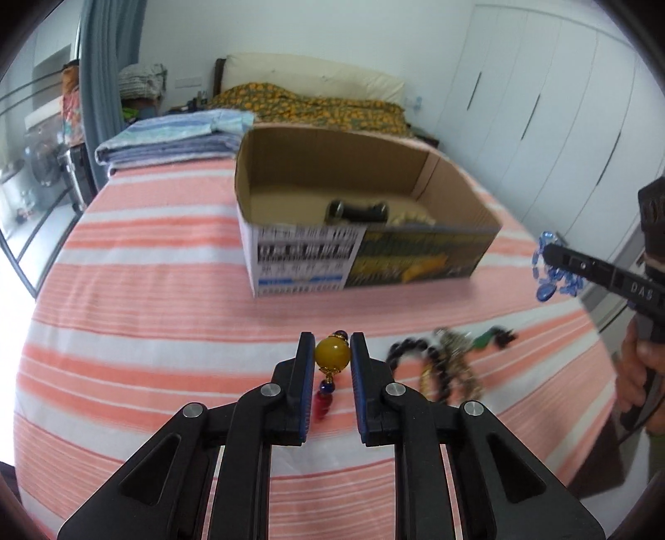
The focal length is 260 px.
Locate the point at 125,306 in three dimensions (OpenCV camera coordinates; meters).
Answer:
(-0.193, 0.030, 0.184)

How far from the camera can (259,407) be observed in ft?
0.21

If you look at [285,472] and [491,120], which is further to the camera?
[491,120]

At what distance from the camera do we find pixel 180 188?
320 mm

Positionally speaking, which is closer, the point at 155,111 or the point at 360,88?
the point at 155,111

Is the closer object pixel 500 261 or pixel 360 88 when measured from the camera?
pixel 500 261

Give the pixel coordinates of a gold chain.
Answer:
(453, 370)

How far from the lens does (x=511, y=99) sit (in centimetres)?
142.9

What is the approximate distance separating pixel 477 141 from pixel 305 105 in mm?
1656

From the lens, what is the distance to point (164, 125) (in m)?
0.40

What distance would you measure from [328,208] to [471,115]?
2671 mm

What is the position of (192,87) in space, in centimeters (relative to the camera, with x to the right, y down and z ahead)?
(-125.4, -170.4, 161.6)

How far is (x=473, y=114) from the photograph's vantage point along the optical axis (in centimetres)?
191.7

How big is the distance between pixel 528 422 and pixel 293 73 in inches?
95.32

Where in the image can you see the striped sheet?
[146,332]

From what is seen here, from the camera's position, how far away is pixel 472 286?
0.30m

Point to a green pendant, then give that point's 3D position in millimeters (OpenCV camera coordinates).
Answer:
[484,339], at (167, 70, 236)

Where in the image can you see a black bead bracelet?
(410,353)

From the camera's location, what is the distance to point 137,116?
132.4 centimetres

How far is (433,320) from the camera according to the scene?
24.9cm

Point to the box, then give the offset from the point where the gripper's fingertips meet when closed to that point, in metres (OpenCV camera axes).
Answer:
(374, 258), offset (0.040, -0.050, 0.095)

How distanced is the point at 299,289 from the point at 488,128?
2.59 metres
